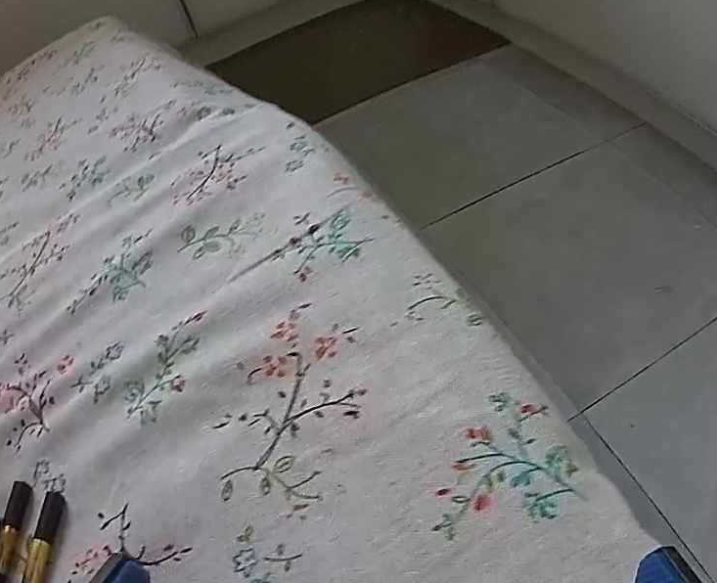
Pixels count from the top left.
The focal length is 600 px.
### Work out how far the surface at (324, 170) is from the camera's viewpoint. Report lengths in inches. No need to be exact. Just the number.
12

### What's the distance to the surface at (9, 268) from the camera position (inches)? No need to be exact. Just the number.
13

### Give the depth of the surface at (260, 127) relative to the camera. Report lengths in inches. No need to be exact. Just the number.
14

